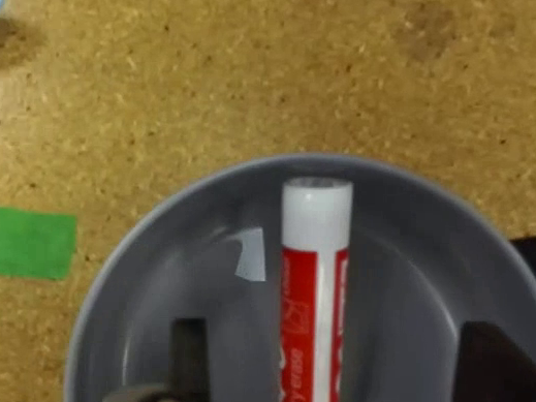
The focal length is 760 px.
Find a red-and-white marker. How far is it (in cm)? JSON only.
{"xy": [314, 342], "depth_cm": 19.0}
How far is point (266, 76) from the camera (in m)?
0.244
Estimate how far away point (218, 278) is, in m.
0.232
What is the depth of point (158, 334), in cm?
23.2
